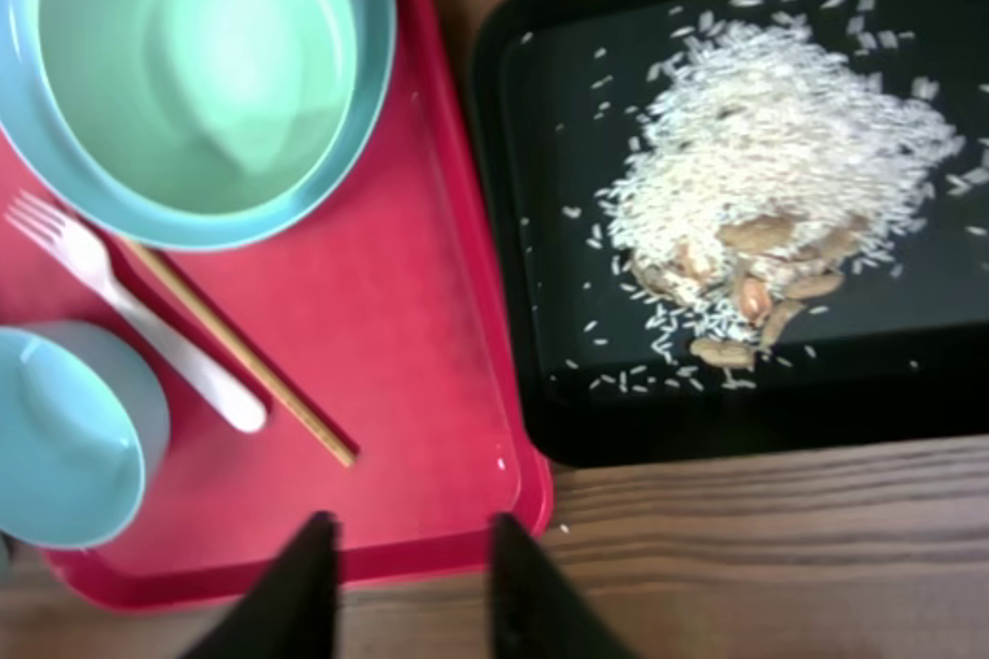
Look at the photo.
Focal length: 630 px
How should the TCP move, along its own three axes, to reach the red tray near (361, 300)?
1.0 in to the left, then 1.8 in down, then 7.8 in forward
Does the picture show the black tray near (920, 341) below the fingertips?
no
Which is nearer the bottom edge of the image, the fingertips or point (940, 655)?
point (940, 655)
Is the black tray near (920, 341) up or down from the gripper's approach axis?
down
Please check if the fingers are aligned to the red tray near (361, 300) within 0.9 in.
no
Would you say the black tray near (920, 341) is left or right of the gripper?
right
